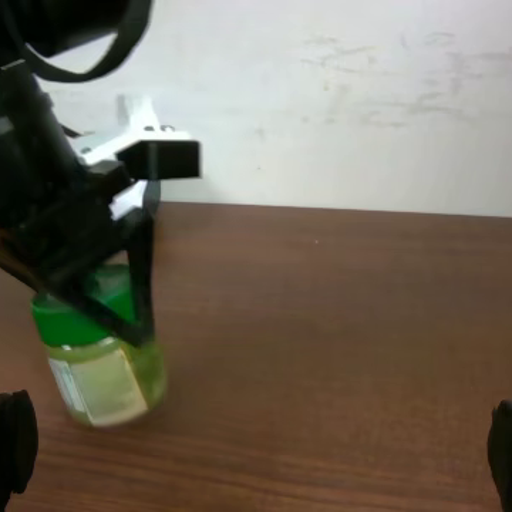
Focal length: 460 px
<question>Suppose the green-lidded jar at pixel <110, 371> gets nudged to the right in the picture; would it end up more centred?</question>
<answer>yes</answer>
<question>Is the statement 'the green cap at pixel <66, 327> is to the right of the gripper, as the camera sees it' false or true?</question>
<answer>false</answer>
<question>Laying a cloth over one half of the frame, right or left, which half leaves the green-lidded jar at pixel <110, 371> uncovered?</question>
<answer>right</answer>
